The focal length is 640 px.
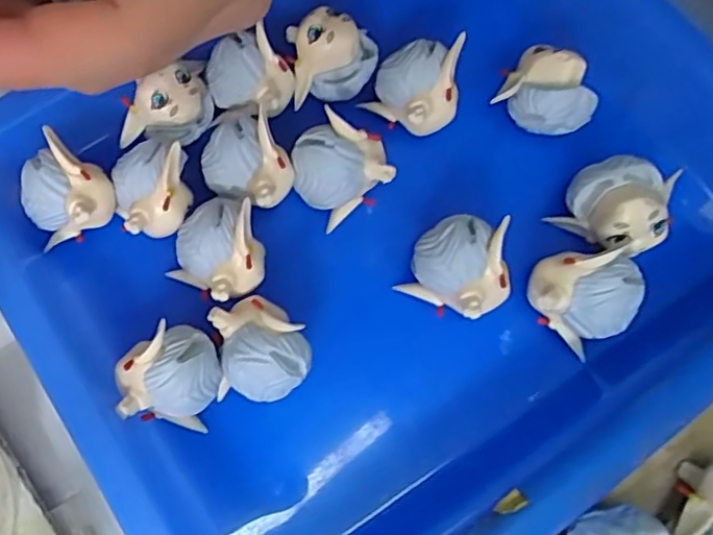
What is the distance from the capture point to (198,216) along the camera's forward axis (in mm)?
177

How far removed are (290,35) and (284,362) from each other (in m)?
0.109

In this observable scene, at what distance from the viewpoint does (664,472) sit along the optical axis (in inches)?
7.78

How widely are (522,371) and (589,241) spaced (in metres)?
0.045

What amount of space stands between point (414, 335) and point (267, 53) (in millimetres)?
96

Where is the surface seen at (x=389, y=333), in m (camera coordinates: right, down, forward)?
(0.009, 0.020, 0.197)

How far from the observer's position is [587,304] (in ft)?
0.621

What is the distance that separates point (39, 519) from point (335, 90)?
15.2 centimetres

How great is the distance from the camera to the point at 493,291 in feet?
0.611

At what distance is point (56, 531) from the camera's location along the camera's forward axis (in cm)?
16.1

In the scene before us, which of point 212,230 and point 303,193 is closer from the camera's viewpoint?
point 212,230

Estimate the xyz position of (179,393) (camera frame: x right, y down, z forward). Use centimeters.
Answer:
(-4.7, 3.3, 16.3)

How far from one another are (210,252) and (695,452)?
0.146 m

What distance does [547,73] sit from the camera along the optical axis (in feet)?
0.677

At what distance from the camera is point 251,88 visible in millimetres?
194

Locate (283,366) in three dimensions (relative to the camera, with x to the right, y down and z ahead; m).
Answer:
(-0.020, 0.026, 0.168)

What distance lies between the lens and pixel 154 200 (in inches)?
6.95

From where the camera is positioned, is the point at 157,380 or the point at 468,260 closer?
the point at 157,380

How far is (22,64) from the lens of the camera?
0.111m

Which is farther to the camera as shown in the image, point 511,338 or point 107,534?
point 511,338
